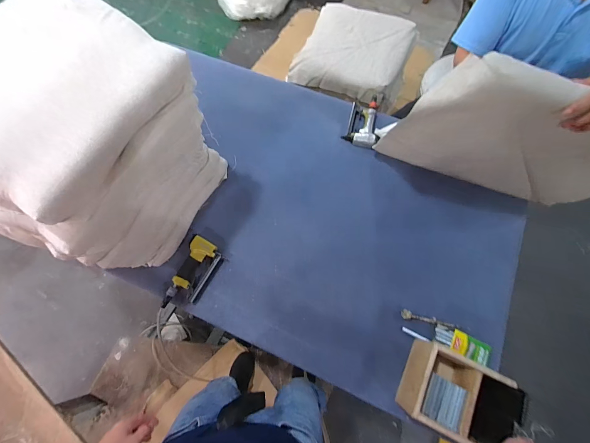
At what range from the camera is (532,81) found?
0.593 meters

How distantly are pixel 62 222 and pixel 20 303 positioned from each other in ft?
5.230

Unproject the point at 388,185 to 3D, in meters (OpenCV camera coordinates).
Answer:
(0.353, -0.136, 1.054)

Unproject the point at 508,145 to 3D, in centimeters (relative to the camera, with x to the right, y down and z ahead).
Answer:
(62.1, -22.1, 81.5)

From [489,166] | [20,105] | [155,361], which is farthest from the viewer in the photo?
[155,361]

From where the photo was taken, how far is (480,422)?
68.8cm

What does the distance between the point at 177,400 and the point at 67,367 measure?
79.2 cm

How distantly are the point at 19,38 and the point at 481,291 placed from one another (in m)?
1.358

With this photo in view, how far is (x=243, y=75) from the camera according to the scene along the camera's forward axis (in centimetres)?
133.4

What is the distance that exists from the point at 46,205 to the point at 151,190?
262mm

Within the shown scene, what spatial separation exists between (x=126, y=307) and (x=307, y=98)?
153.3 cm

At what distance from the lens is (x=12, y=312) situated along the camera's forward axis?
158.1 cm

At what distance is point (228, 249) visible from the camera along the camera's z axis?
982 millimetres

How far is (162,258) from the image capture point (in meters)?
0.951

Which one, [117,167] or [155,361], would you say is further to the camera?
[155,361]

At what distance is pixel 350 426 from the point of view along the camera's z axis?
1422 mm

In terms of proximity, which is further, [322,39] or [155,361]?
[322,39]

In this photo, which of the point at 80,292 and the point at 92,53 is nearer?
the point at 92,53

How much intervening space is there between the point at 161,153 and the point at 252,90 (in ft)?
2.516

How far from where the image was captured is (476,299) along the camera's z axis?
2.966 feet

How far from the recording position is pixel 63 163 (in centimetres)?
50.5

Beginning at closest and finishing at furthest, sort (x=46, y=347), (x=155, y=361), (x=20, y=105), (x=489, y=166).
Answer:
(x=20, y=105)
(x=489, y=166)
(x=155, y=361)
(x=46, y=347)

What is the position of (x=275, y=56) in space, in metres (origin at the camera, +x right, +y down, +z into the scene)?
(-0.158, -1.300, 2.210)
